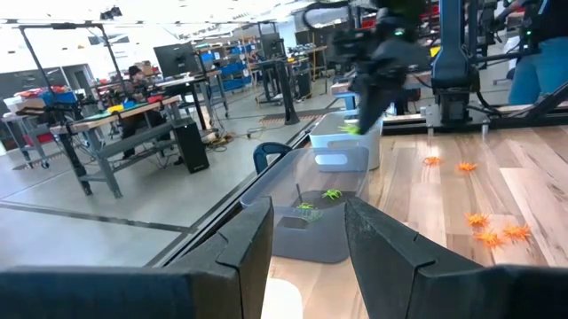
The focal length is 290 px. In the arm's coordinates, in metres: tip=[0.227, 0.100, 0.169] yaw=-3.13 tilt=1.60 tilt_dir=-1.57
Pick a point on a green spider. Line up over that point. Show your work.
Green spider: pixel (334, 194)
Spot straight below the gripper: below the picture
Gap right in the picture ≈ 0.037 m
Gap up in the picture ≈ 0.347 m
Picture right, in the arm's axes = (cos(yaw), sin(yaw)) = (cos(-3.13), sin(-3.13)) = (-1.000, -0.012)
Picture up, in the arm's axes = (-sin(yaw), cos(yaw)) = (0.012, -1.000)
Move = gap right × picture right + gap up × picture up = 0.037 × (-1.000, -0.012) + 0.347 × (0.012, -1.000) = (-0.033, -0.347) m
Target = tip + move = (0.227, 0.100) + (-0.033, -0.347) = (0.194, -0.247) m
Distance to move = √((-0.033)² + (-0.347)²) = 0.349 m
Already lined up (within 0.02 m)? 0.349 ≥ 0.02, so no
